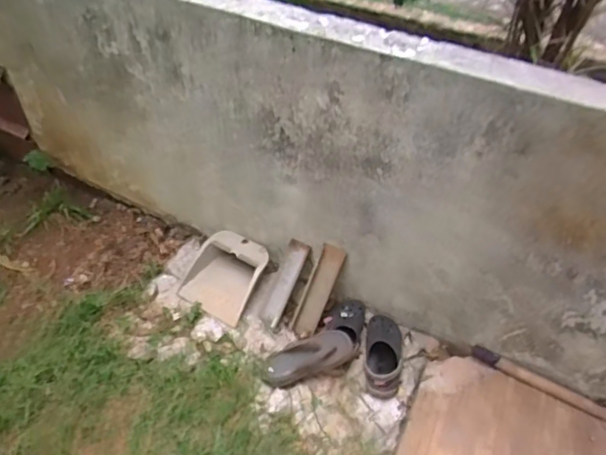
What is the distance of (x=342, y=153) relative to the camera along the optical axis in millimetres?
1242

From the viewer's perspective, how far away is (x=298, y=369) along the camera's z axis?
1441 mm

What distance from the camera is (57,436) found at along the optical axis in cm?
131.5

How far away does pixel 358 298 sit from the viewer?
5.227 ft

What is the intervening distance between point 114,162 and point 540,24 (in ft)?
5.76

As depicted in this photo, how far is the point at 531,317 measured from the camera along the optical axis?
4.242 ft

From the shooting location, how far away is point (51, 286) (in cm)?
168.6

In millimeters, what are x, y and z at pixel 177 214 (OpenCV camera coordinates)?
(-457, -47, 1811)

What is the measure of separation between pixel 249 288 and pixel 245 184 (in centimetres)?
33.8

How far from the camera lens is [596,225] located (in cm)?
104.7

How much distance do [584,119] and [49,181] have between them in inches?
73.15

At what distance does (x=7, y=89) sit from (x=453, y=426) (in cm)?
181.0

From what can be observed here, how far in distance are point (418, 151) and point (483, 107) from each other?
0.18 m

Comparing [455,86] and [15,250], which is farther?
[15,250]

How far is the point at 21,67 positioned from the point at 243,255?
0.96m

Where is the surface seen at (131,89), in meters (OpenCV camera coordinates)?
(-0.503, -0.405, 1.457)

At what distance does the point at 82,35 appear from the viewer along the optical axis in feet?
4.62

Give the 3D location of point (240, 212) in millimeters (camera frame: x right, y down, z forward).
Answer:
(-200, -48, 1584)

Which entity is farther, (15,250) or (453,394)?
(15,250)

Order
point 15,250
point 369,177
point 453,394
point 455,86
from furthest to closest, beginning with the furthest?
point 15,250, point 453,394, point 369,177, point 455,86

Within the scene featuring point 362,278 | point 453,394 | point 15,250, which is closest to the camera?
point 453,394

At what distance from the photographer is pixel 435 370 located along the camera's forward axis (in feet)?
4.71
